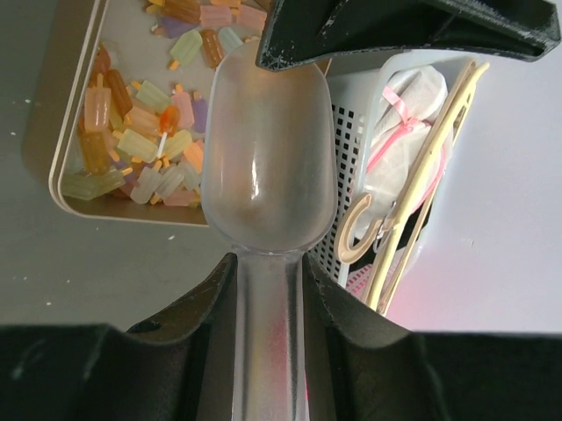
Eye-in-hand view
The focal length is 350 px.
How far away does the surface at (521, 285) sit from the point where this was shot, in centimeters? ~50.2 centimeters.
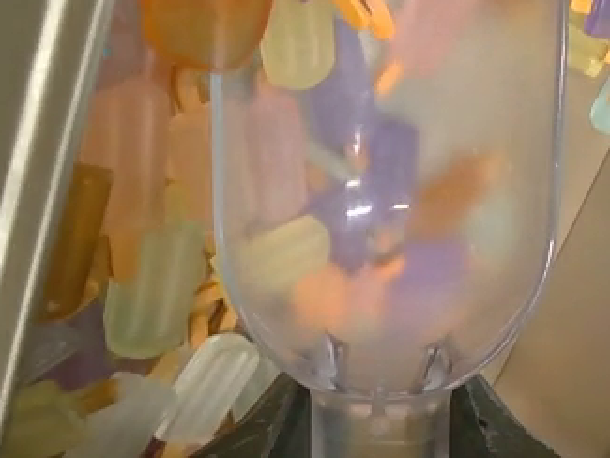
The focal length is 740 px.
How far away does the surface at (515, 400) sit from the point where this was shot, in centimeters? ~25.4 centimeters.
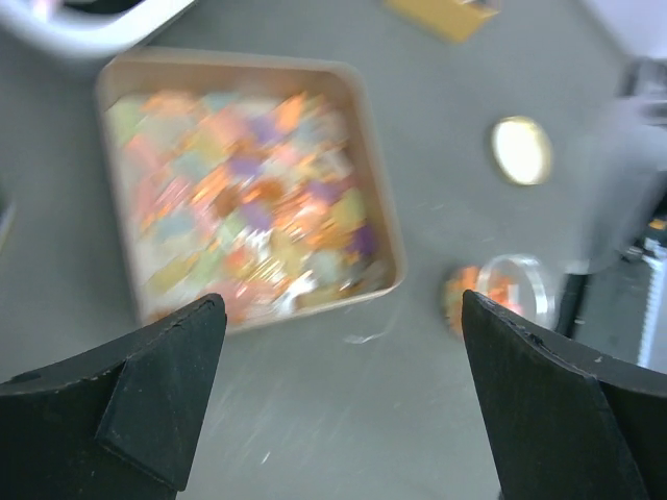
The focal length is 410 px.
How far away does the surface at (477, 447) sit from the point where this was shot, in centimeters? ~38.5 centimeters.
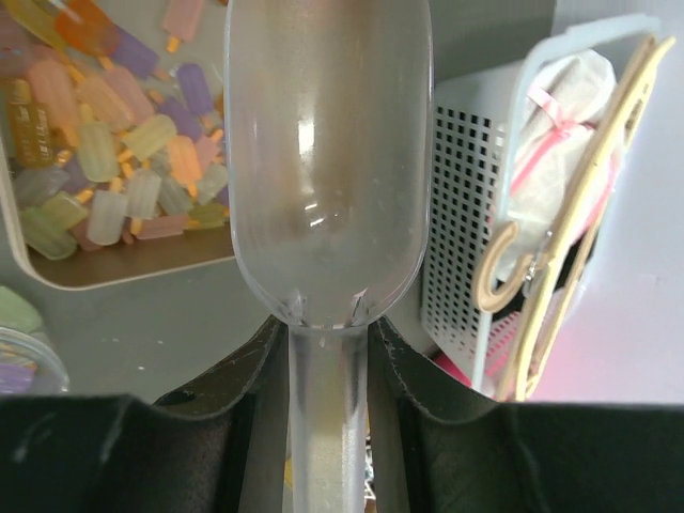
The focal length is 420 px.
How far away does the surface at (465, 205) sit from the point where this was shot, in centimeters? ~35.7 centimeters.
